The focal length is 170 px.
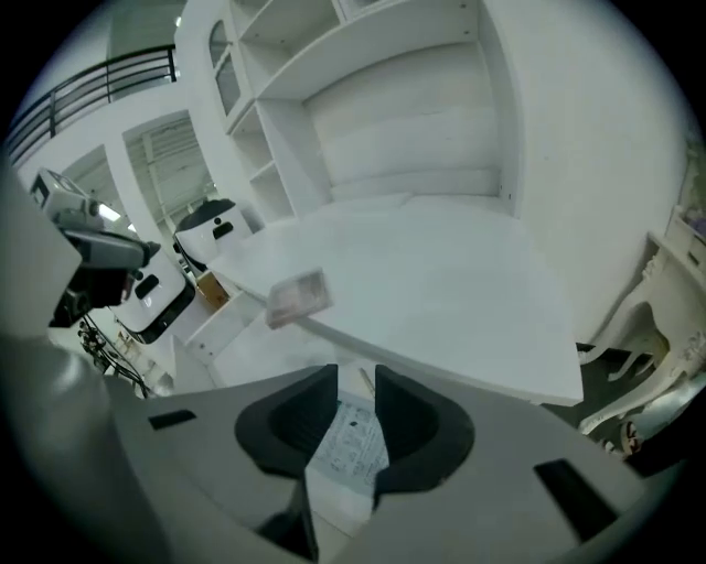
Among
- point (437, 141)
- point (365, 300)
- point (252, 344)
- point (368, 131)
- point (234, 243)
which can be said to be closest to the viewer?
point (365, 300)

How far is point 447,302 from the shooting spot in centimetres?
15.2

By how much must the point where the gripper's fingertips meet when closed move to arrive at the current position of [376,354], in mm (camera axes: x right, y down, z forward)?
(27, 9, 32)

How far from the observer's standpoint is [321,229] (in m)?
0.444

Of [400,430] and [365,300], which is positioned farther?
[365,300]

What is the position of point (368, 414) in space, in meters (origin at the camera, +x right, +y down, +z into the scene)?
(0.021, 0.183, 0.196)

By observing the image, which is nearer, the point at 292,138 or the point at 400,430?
the point at 400,430

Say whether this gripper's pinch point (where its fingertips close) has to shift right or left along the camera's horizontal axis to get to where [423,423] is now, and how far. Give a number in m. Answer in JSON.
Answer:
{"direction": "right", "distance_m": 0.037}

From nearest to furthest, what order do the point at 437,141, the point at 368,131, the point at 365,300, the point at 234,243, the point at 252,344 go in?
the point at 365,300 < the point at 252,344 < the point at 437,141 < the point at 368,131 < the point at 234,243

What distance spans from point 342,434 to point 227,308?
38.3cm

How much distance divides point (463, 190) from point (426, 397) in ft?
2.052

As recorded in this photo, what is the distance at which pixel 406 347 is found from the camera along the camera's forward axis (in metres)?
0.129

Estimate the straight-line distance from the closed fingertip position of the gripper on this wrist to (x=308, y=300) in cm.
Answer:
11.3

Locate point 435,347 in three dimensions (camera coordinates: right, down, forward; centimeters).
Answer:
(6.5, 5.2, 12.2)

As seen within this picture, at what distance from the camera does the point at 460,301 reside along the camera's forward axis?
0.488ft

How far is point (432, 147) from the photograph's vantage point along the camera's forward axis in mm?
427

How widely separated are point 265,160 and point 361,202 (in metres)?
0.571

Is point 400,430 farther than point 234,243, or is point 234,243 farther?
point 234,243

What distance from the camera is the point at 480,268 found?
178 millimetres

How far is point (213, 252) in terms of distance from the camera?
0.987m

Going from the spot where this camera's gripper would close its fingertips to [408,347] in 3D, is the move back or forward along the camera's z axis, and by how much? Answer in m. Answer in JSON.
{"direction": "forward", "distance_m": 0.022}

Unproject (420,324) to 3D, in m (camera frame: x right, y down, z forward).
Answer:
(0.060, 0.037, 0.142)

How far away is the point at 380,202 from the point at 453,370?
55.0 cm

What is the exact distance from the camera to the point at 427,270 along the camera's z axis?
0.650 ft

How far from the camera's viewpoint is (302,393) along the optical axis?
0.222 ft

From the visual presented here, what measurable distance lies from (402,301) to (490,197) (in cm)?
51.9

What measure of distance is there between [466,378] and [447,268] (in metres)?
0.132
